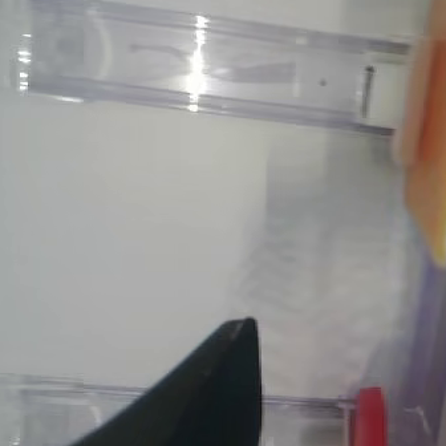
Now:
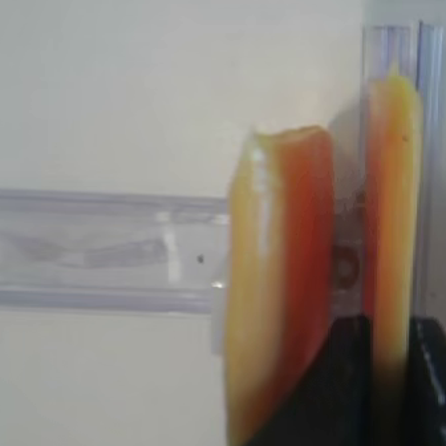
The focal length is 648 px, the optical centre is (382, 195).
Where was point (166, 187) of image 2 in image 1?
[300, 23]
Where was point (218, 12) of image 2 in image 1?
out of view
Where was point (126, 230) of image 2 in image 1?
[266, 54]
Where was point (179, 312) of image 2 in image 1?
[300, 122]
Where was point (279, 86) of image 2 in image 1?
out of view
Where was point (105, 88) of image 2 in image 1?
out of view
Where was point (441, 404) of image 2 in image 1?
on the gripper
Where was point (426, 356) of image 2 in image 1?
on the gripper
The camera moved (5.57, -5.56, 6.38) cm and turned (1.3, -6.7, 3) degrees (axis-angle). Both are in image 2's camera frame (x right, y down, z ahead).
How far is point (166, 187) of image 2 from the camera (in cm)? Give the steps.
In image 1: (300, 23)
Lens distortion: small
Without the rotation = (300, 23) rotated by (-1.3, 6.7, -3) degrees = (368, 43)
Parallax in x = 368 - 166 = 202 px
Pixels from centre = 368 - 382 = -14 px
Depth = (focal length * move right - pixels from centre * move ahead) / parallax = (648 * 5.57 - (-14) * 6.38) / 202 = (3609.36 - (-89.32)) / 202 = 3698.68 / 202 = 18.3 cm
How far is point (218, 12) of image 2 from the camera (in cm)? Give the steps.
In image 1: out of view, so can't triangulate
Depth: about 17.5 cm
